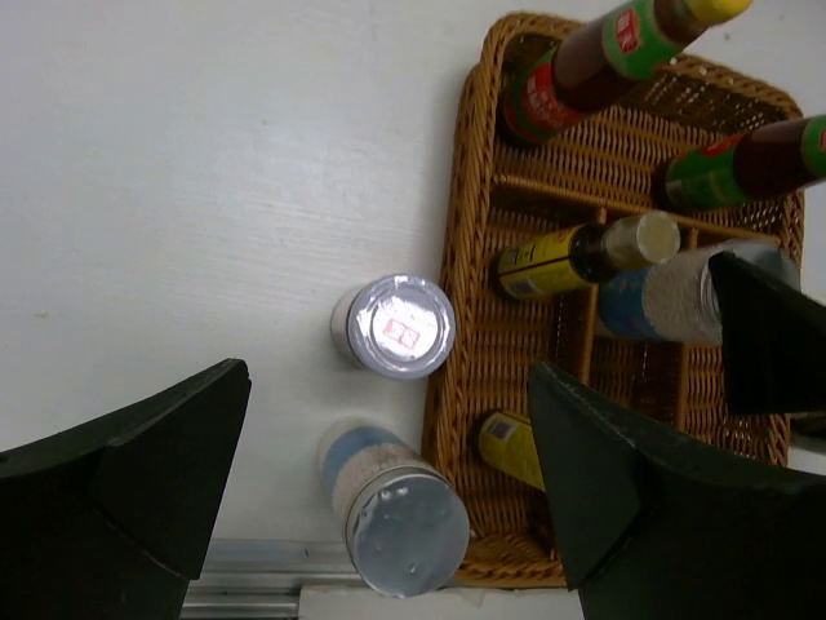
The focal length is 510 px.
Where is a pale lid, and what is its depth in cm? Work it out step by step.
Position in the image: (638, 242)
Endpoints: (636, 216), (646, 267)
Span in the image = √((646 - 636)² + (267 - 216)²) = 52 px
True span ≈ 2.6 cm
Distance from the camera = focal length × true span / span in the image = 510 × 2.6 / 52 = 25.5 cm
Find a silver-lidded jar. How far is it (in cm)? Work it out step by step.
Position in the image: (394, 323)
Endpoints: (375, 372), (413, 275)
Span in the image = √((413 - 375)² + (372 - 275)²) = 104 px
True span ≈ 5.9 cm
Distance from the camera = focal length × true span / span in the image = 510 × 5.9 / 104 = 28.9 cm
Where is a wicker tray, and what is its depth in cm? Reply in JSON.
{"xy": [511, 194], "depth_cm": 36.3}
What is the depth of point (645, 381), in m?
0.415
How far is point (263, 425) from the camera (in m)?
0.355
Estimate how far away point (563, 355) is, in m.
0.388
